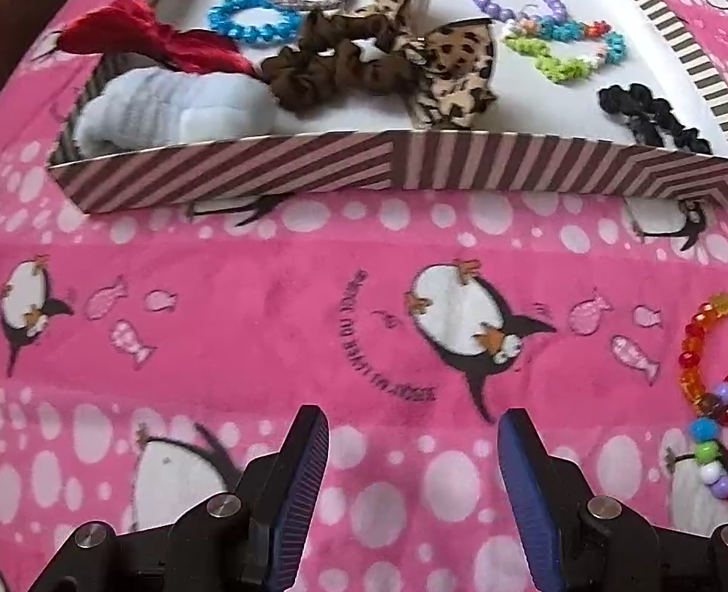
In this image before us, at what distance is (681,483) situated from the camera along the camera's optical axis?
0.131 m

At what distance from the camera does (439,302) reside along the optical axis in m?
0.166

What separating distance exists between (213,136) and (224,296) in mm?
62

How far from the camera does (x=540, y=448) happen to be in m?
0.095

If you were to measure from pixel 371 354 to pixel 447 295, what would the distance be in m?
0.035

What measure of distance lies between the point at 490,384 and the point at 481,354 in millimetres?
11

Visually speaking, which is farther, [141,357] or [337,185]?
[337,185]

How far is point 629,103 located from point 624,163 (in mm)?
52

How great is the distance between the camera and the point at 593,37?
0.240m

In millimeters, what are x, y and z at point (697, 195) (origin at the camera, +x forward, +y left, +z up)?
(177, -159, 51)

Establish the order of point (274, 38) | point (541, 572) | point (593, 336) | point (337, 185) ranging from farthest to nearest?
point (274, 38), point (337, 185), point (593, 336), point (541, 572)

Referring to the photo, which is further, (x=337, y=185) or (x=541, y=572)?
(x=337, y=185)

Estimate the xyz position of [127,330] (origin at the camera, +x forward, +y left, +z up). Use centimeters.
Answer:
(16.5, 9.3, -1.3)

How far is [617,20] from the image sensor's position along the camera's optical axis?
254mm

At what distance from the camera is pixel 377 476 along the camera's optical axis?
141 mm

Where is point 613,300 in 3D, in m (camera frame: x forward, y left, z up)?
(0.163, -0.098, -0.001)

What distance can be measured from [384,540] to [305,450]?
0.184 feet

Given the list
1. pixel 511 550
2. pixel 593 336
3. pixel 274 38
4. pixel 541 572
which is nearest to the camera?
pixel 541 572

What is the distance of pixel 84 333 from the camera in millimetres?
165

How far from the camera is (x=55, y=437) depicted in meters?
0.146

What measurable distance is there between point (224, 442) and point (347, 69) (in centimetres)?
15.9

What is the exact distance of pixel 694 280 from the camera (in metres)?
0.167

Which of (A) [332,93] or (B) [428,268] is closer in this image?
(B) [428,268]
